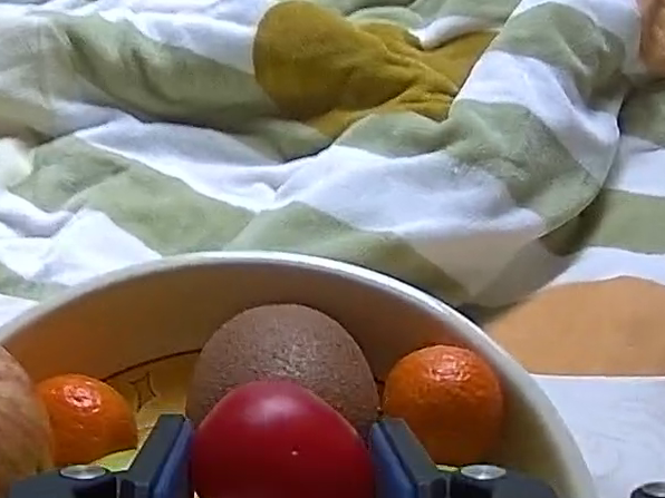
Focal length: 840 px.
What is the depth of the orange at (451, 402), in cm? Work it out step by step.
True size ≈ 3.3 cm
Endpoints: (403, 357), (495, 444)
Apparent size = √((495 − 403)² + (444 − 357)²) = 127 px
Depth = focal length × true size ÷ apparent size = 840 × 3.3 ÷ 127 = 21.8 cm
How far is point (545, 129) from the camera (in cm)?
51.2
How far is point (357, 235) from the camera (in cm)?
46.0
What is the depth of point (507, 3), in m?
0.678
